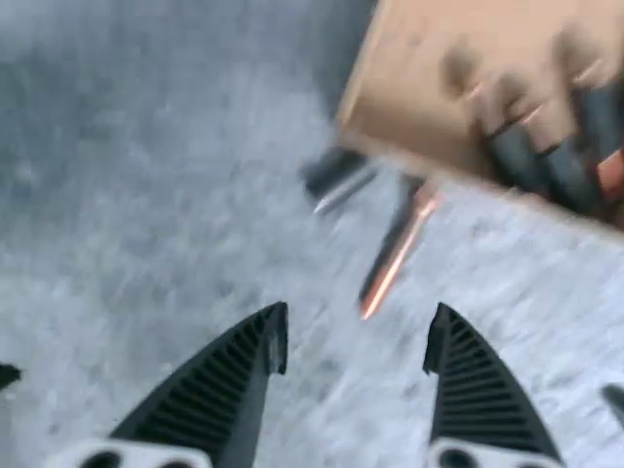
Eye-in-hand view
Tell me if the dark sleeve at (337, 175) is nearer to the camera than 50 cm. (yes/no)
Yes
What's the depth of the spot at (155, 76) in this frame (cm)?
21.6 cm
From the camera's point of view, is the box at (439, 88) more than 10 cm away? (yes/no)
Yes
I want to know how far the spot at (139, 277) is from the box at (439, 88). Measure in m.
0.178 m
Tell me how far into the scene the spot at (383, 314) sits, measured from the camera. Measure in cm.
23.0 cm
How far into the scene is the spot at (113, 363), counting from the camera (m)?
0.234 m
